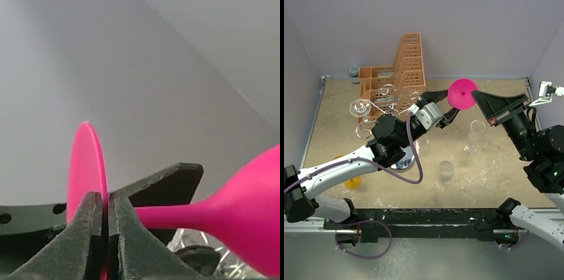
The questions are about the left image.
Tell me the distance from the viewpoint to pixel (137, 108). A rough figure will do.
about 949mm
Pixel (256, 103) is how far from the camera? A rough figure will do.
about 1062mm
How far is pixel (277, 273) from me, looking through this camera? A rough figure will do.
about 171mm
